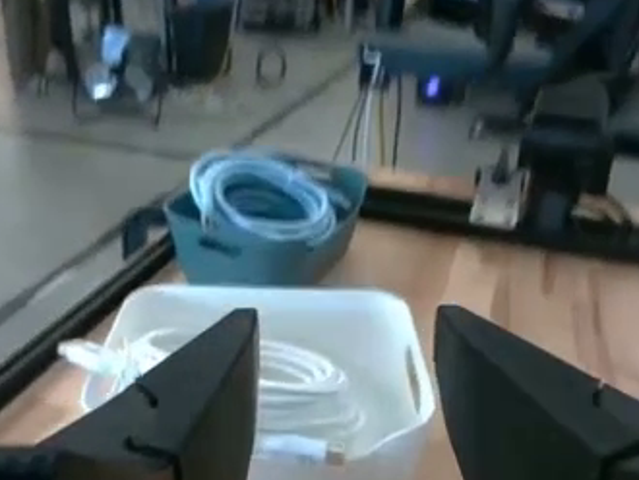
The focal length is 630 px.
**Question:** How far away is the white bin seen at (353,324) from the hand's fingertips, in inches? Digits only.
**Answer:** 12.9

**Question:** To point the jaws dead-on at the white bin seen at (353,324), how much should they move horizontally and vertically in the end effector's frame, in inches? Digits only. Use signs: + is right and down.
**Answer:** [1.3, 6.2]

